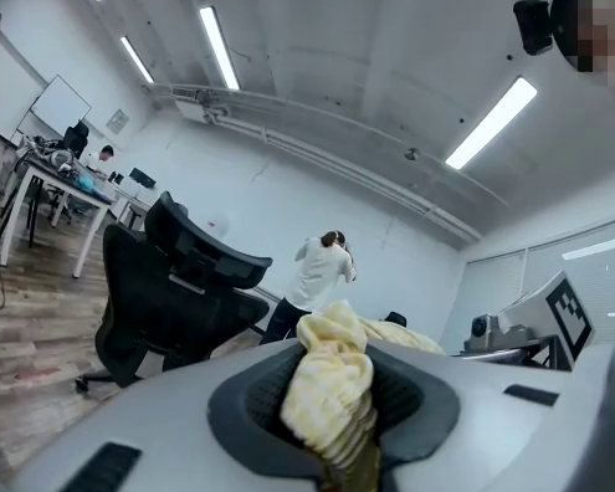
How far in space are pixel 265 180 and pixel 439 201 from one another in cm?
291.9

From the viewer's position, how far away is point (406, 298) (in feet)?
8.209

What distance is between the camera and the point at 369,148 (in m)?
2.837

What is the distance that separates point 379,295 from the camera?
2.550m

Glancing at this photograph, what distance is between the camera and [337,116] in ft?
6.674

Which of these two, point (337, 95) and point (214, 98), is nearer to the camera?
point (337, 95)

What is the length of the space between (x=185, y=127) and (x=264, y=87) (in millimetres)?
2123

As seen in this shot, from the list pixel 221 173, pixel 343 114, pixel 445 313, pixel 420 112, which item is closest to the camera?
pixel 420 112

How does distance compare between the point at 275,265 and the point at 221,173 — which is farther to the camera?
the point at 221,173

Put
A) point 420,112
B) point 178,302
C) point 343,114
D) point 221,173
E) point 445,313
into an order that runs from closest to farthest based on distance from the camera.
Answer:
point 178,302 → point 420,112 → point 445,313 → point 343,114 → point 221,173

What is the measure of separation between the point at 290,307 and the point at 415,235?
2.390 m

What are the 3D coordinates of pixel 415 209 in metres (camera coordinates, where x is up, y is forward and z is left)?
(0.537, 2.413, -1.555)

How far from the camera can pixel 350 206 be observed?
2876mm

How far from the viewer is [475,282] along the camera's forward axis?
1.956 meters

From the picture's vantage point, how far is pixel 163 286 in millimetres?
430

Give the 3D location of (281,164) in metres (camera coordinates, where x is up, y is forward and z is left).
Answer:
(1.413, 3.102, 0.468)

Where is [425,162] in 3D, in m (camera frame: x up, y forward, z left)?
(1.309, 2.406, -1.796)

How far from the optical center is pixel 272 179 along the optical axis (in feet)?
9.997

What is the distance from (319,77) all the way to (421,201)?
237.5cm

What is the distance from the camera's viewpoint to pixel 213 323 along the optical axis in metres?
0.540

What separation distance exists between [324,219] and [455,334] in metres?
2.507

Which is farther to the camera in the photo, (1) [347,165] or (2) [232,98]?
(2) [232,98]

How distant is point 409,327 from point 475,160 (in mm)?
2649
